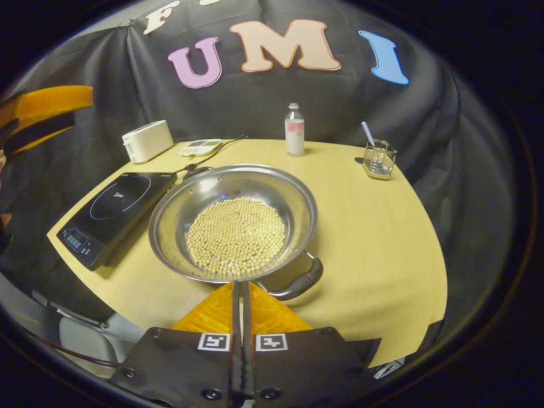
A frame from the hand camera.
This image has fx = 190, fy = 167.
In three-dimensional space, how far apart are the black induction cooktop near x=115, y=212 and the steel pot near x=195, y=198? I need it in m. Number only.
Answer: 0.193
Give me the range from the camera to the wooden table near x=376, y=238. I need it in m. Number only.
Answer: 0.306
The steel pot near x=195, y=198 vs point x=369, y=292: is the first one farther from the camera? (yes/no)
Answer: yes
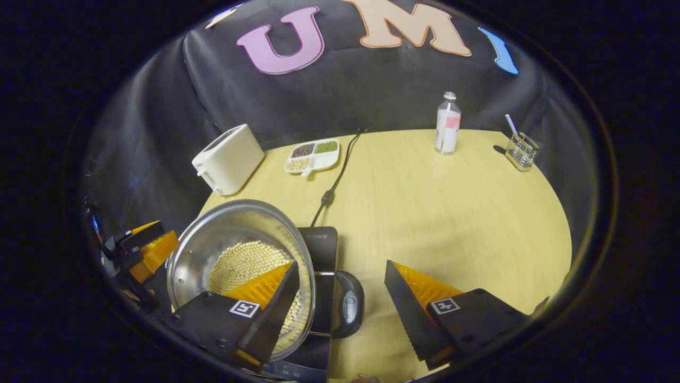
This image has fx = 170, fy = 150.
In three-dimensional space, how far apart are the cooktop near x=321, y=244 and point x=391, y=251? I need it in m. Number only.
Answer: 0.114
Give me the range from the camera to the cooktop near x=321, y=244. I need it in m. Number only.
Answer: 0.212
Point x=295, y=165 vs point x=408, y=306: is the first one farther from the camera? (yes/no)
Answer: yes
